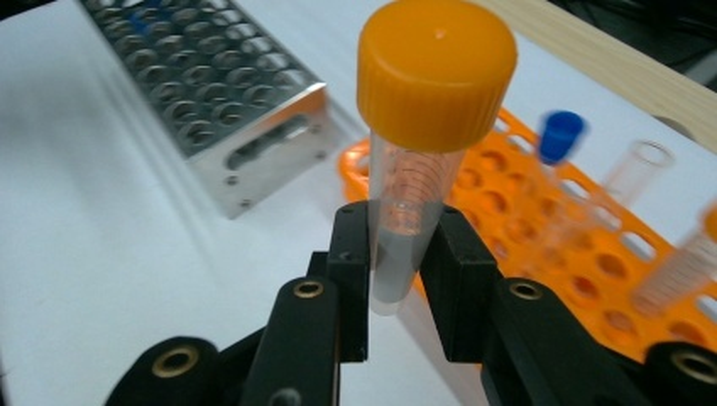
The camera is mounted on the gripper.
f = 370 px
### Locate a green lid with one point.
Not visible

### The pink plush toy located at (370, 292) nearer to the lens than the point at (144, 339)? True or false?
Can't see any pink plush toy

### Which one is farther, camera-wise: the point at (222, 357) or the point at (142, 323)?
The point at (142, 323)

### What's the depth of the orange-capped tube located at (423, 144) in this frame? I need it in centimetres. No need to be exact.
5 cm

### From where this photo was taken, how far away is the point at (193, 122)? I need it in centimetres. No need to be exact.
23 cm

